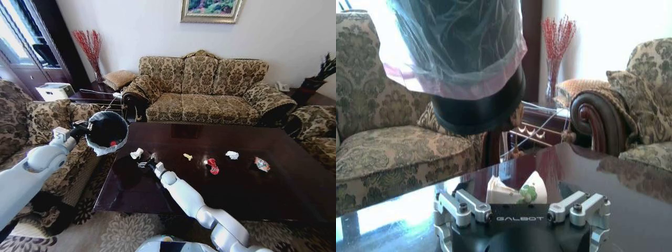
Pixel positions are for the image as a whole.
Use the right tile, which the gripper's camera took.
Prompt: The point at [530, 17] vs the point at [598, 41]: is the first one nearer the camera? Return a boolean.
Response: False

Prompt: Which of the point at [595, 34] and the point at [390, 163] is at the greater distance from the camera? Reply in plain English.
Response: The more distant is the point at [595, 34].

Prompt: Camera distance of the point at [384, 148]? Reply in plain English.
Response: It's roughly 69 cm from the lens.

Prompt: how far past the point at [559, 172] is the point at [354, 186], depth-wise
Reply in plain English.
Response: About 11 cm further away.

Prompt: In three-dimensional space, how far apart are the point at [384, 148] and the point at [598, 41]? Reply in plain English.
Response: The distance is about 201 cm.

Prompt: What distance is there between the point at [595, 34] and the point at [354, 186]? Reply in plain English.
Response: About 215 cm, straight-line.

